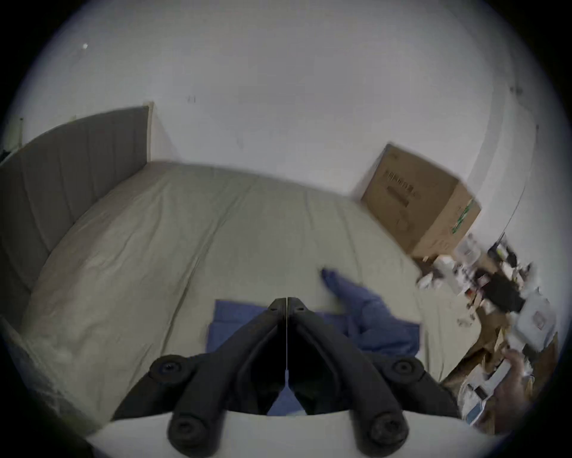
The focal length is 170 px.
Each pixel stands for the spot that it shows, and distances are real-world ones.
### what is distance between pixel (308, 300) and pixel (299, 270)
9.7 cm

### Please estimate how far pixel (272, 241) lies from pixel (176, 102).
96.1 cm

### What's the depth to pixel (308, 300)?
39.5 cm

### How much distance separates the camera from pixel (356, 247)?
64.9 cm

### How far does the camera sit from pixel (340, 142)?
93.7 cm

### How far from pixel (207, 206) is pixel (356, 247)?
60.2 cm

### Could you figure out which of pixel (272, 241) and pixel (176, 102) is farther away?
pixel (176, 102)

### Depth estimate for pixel (207, 206), please.
58.4 cm

